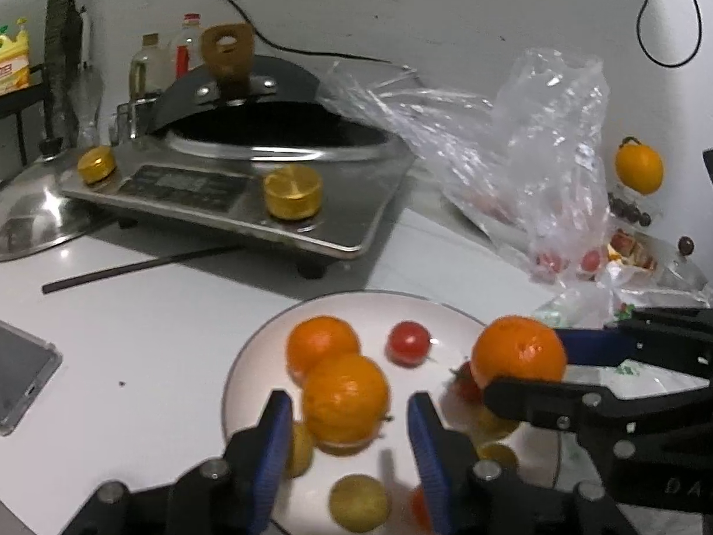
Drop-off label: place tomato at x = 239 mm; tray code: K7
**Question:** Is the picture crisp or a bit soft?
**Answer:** The picture is a bit soft and grainy.

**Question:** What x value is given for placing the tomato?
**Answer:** 239 mm

**Question:** Which one is closer up, the red tomato @ [408, 343] or the white plate @ [247, 403]?
**Answer:** the white plate

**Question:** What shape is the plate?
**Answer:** The plate is round.

**Question:** Not the length, the width: how wide is the red tomato @ [408, 343]? Give it in m.
**Answer:** roughly 0.028 m

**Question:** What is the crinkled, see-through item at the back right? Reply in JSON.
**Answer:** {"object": "plastic bag"}

